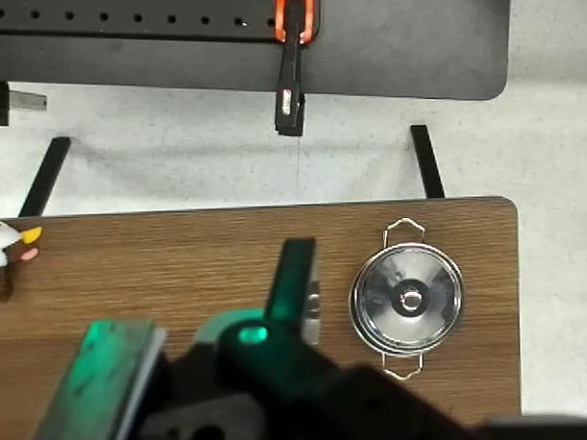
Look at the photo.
The depth of the surface at (285, 376) is 109 mm.
Comparing how far the surface at (528, 393) and the surface at (94, 235) are from the camera, the nearer is the surface at (94, 235).
The range from the camera to the surface at (495, 161) is 1290 mm.
